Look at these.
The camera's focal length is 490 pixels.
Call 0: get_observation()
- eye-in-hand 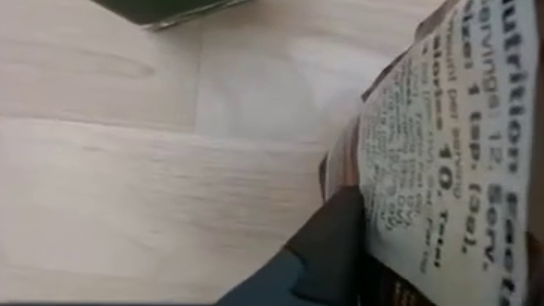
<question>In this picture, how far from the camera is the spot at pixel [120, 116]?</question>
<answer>~0.160 m</answer>
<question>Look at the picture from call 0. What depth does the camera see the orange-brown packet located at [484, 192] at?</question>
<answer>~0.055 m</answer>
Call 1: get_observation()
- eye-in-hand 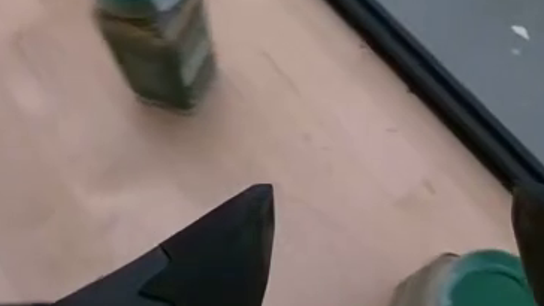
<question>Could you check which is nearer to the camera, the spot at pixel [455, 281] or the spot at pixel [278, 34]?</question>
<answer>the spot at pixel [455, 281]</answer>
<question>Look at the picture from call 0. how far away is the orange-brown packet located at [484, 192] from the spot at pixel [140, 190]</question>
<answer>~0.123 m</answer>
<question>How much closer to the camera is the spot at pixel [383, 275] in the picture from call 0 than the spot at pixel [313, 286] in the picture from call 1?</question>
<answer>0.187 m</answer>
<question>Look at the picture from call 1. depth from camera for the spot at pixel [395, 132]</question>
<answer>~0.304 m</answer>
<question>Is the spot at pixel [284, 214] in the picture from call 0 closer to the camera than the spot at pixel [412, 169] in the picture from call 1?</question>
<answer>yes</answer>
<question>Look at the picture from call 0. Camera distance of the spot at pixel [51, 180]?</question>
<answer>~0.164 m</answer>
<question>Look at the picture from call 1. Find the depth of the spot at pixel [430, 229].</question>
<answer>~0.279 m</answer>
